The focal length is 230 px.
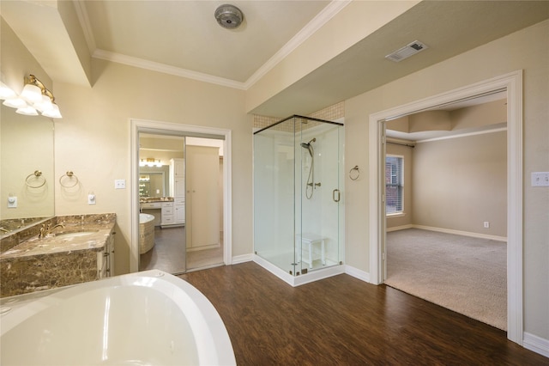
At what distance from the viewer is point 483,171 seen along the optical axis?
5.38 meters

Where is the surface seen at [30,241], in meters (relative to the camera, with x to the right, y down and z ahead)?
(-2.00, 0.48, 1.88)

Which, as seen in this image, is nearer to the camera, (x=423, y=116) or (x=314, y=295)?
(x=314, y=295)

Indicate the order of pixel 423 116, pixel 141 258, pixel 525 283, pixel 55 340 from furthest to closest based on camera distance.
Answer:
pixel 423 116
pixel 141 258
pixel 525 283
pixel 55 340

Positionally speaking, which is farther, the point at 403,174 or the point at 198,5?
the point at 403,174

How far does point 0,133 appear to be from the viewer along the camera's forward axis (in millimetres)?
1615

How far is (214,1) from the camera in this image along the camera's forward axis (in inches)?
78.4

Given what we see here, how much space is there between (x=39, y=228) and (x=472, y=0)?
12.7ft

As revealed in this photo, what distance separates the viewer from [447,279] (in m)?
3.02

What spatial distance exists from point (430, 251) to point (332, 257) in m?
2.25

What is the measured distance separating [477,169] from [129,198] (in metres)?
7.16

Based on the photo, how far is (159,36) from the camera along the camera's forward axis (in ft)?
8.09

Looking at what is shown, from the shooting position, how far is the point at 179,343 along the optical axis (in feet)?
4.52

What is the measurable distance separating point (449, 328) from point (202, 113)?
147 inches

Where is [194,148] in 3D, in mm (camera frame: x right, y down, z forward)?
(-1393, -604, 3979)

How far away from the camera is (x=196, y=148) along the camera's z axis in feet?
13.1

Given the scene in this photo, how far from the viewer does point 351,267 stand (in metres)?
3.20

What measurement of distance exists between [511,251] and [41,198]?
421 centimetres

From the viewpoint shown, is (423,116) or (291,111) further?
(423,116)

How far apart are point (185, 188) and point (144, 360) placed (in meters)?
2.49

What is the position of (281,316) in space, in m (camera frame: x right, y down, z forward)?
(0.07, 1.28, 2.20)

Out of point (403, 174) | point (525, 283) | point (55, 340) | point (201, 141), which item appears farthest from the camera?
point (403, 174)

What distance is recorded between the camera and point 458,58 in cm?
211
